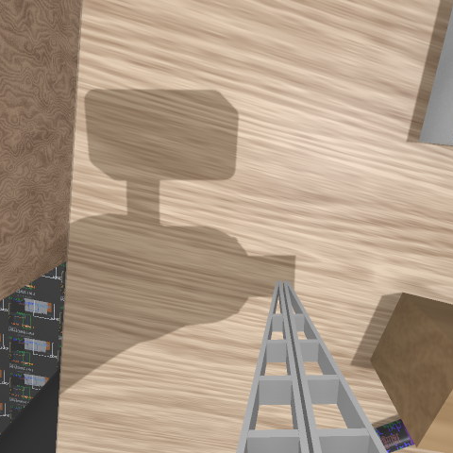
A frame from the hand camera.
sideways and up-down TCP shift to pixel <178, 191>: left: 5.2 centimetres, up: 4.7 centimetres
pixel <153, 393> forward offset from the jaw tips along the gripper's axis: 1.4 centimetres
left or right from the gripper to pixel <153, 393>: left
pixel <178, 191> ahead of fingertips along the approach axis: 1.2 centimetres
